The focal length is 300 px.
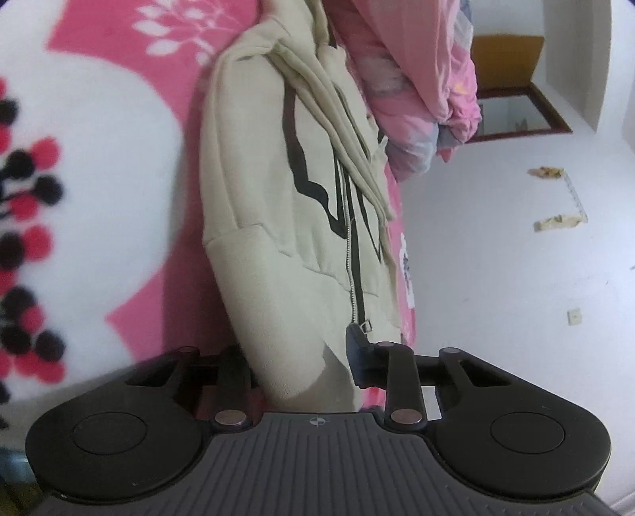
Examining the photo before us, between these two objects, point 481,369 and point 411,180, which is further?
point 411,180

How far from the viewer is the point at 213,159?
4.31 inches

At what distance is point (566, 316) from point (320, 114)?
1696mm

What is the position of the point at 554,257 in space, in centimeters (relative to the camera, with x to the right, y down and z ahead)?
(138.5, -1.0, 134.4)

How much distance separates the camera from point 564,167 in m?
1.509

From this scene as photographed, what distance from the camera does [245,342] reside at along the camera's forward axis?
9.0 cm

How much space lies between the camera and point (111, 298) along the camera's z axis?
0.260ft

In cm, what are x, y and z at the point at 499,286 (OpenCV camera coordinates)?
(101.1, 15.5, 144.0)

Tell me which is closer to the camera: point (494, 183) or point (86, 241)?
point (86, 241)

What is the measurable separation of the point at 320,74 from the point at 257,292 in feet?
0.761

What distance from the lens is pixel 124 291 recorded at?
85mm

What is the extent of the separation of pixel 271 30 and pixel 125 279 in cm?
20.0

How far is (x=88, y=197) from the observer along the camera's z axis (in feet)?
0.238

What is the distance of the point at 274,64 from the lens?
0.210 metres

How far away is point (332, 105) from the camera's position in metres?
0.272

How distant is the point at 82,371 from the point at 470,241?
185.3cm

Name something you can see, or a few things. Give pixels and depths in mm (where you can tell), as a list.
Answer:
- pale floor (496, 258): 1513 mm
- cream zip-up hoodie (254, 222)
- pink bedspread (167, 238): 105 mm
- metal zip (349, 254)

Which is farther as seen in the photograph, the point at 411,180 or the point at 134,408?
the point at 411,180
